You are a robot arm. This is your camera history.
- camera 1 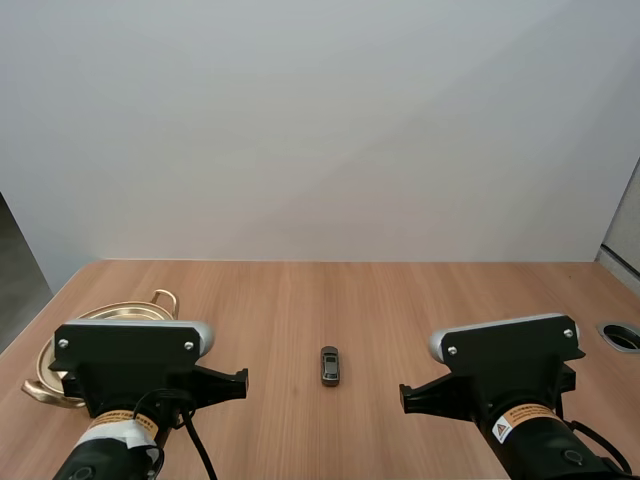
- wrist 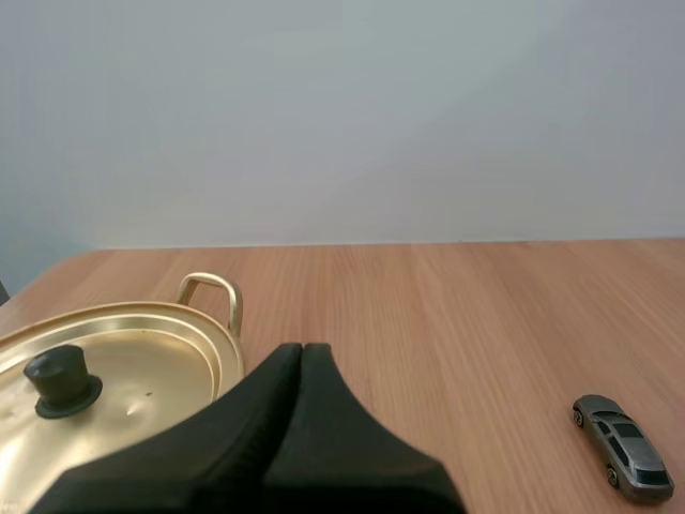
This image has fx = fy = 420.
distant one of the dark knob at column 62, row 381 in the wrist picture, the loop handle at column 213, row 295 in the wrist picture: loop handle
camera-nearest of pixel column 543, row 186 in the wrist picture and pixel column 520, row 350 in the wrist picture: pixel column 520, row 350 in the wrist picture
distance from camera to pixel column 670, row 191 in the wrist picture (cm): 47.6
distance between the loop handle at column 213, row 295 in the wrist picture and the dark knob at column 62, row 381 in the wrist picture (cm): 22.6
